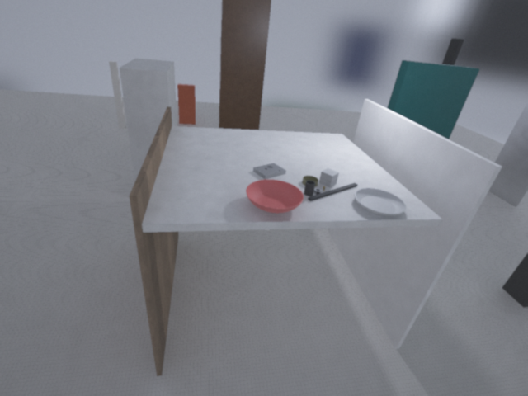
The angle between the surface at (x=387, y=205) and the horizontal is 2°.
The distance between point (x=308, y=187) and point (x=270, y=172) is 197 millimeters.
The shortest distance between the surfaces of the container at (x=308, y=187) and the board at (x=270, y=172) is 150 millimeters.
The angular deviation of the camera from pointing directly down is 60°.
